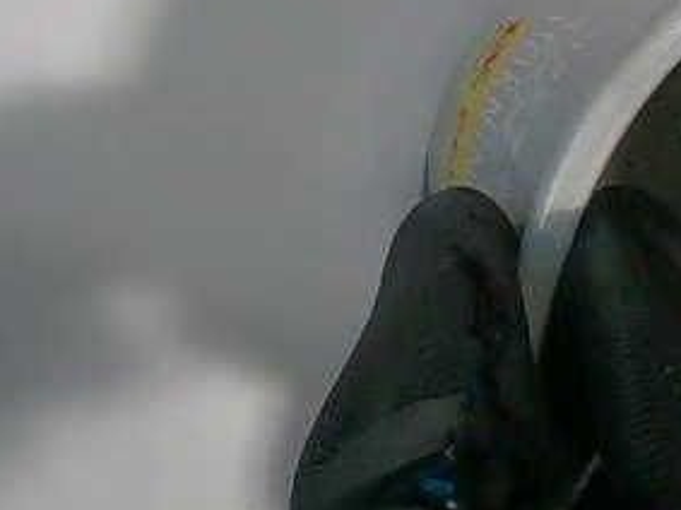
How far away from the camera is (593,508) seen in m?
0.066

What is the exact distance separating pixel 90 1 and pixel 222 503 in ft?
0.303

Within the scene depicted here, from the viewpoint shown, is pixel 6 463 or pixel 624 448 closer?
pixel 624 448

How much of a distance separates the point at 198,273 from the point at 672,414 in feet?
0.396

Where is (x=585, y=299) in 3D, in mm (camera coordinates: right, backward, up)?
(19, -77, -3)

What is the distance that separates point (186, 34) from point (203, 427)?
70 mm

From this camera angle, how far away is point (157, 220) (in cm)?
17.1

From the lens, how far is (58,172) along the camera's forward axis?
167 millimetres

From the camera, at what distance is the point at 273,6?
164mm

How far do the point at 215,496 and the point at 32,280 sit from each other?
0.051 meters

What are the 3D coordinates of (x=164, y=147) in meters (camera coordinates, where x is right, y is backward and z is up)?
(-0.029, -0.168, 0.018)

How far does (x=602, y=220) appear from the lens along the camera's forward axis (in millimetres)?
83

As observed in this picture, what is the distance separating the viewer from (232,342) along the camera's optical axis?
0.589 feet

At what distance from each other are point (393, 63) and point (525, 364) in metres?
0.107

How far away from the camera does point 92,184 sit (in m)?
0.168

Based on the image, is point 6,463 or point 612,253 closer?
point 612,253

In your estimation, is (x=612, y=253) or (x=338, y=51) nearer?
(x=612, y=253)

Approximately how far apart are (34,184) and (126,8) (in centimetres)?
3.2

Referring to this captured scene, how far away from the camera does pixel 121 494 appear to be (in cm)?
18.5

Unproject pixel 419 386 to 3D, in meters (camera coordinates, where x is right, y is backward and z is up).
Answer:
(0.005, -0.066, -0.008)

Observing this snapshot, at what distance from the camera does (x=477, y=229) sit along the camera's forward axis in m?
0.080
